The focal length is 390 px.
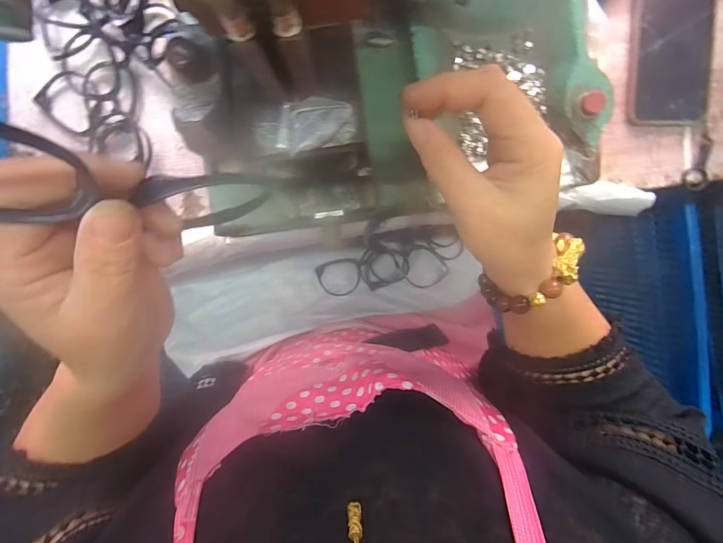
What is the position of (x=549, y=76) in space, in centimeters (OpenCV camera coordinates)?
(16.6, -17.2, 34.2)

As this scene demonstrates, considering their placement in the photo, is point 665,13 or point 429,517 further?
point 665,13

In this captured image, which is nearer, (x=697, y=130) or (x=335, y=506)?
(x=335, y=506)

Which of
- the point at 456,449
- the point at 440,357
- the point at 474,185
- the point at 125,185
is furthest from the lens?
the point at 440,357

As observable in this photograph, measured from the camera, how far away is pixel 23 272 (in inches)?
6.02

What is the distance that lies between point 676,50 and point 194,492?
0.565m

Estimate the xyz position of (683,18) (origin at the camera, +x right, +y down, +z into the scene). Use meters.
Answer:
(0.318, -0.250, 0.383)

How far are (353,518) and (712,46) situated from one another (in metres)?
0.536

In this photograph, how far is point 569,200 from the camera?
0.415m

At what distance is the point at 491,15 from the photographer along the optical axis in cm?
34.3

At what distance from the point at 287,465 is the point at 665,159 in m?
0.468

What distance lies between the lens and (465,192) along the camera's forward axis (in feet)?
0.687

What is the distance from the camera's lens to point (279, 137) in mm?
231

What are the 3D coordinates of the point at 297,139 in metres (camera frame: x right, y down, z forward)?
(-0.038, -0.078, 0.230)

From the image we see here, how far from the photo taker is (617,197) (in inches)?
15.94

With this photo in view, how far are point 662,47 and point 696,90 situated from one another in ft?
0.182

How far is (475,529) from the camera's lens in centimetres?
21.2

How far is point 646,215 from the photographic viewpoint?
84.2 centimetres

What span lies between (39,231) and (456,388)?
26.6 centimetres

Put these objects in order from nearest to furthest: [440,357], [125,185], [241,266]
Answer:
[125,185], [440,357], [241,266]

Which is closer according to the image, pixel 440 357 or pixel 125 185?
pixel 125 185

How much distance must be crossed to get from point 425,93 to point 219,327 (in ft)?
1.527

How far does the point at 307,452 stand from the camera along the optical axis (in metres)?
0.252
